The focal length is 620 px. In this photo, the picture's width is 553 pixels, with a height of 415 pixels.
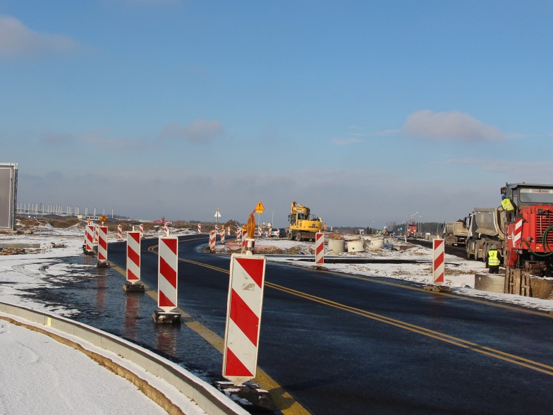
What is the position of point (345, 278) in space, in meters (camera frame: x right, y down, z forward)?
(2.21, 2.26, 19.67)

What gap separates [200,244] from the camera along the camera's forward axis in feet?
167

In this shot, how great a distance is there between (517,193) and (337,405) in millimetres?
18374

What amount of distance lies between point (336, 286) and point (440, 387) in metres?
10.7

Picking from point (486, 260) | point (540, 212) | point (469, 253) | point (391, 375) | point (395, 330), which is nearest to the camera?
point (391, 375)

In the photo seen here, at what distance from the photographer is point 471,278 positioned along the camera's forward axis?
2216 centimetres

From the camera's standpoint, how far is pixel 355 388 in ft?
20.0

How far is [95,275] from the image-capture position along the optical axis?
17788mm

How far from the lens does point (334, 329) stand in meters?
9.57

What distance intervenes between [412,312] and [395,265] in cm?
1660

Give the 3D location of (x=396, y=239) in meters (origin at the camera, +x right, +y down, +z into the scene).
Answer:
(14.55, 3.91, 75.15)

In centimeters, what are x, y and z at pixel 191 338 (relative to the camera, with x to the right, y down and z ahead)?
(-117, 181, 849)

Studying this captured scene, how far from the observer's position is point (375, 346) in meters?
8.29

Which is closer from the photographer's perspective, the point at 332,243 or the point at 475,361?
the point at 475,361

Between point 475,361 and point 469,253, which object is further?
point 469,253

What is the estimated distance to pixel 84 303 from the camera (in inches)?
460

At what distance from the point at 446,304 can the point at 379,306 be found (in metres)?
1.68

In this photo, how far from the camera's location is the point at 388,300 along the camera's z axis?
45.4 ft

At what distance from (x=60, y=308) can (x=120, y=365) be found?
504cm

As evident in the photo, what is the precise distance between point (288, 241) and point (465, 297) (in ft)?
134

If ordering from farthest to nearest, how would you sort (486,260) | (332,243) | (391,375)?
1. (332,243)
2. (486,260)
3. (391,375)

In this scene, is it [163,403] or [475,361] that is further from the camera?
[475,361]

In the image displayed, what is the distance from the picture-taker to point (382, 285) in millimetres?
17534
